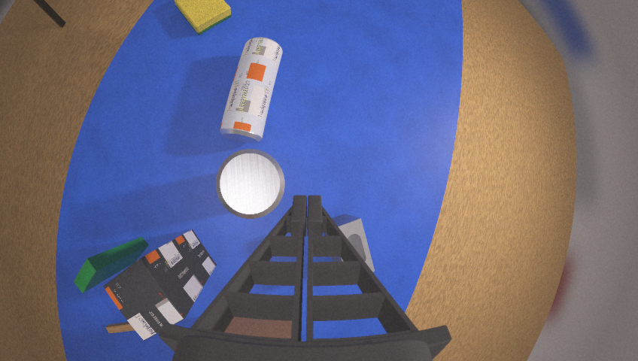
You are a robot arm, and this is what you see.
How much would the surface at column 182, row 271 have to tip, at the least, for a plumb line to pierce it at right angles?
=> approx. 90°
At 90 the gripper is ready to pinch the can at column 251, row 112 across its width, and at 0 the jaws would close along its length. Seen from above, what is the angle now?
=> approx. 81°
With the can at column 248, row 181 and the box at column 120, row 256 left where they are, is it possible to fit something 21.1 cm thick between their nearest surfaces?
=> nope
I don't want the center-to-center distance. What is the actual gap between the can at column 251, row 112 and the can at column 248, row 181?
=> approx. 2.7 cm
